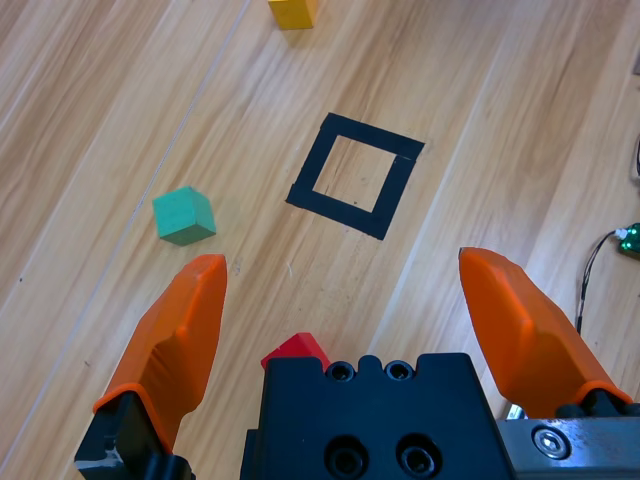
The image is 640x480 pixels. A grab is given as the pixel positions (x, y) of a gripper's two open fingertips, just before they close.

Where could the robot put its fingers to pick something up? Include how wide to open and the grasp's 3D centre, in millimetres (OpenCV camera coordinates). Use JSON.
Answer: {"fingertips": [[178, 185], [203, 258]], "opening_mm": 87, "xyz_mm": [-129, -23, 395]}

